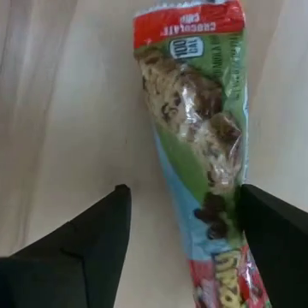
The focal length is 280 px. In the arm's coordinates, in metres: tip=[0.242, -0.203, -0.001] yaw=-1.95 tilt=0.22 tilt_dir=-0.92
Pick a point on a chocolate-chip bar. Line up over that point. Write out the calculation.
Chocolate-chip bar: at (194, 129)
Where the gripper would land: (192, 199)
Offset right in the image ≈ -0.002 m
Offset up in the image ≈ 0.029 m
Image right, in the arm's axes = (cos(yaw), sin(yaw)) = (cos(-1.95), sin(-1.95)) = (-0.370, -0.929)
Image up, in the arm's axes = (-sin(yaw), cos(yaw)) = (0.929, -0.370)
Move = offset right × image right + offset up × image up = -0.002 × (-0.370, -0.929) + 0.029 × (0.929, -0.370) = (0.028, -0.009) m
Goal = tip + move = (0.242, -0.203) + (0.028, -0.009) = (0.270, -0.212) m
Distance to move = √(0.028² + (-0.009)²) = 0.029 m
Lined up to begin with (within 0.02 m)? 0.029 ≥ 0.02, so no
